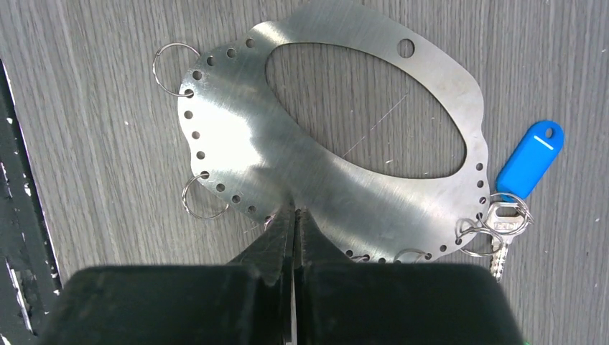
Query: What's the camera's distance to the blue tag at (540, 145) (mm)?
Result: Approximately 168mm
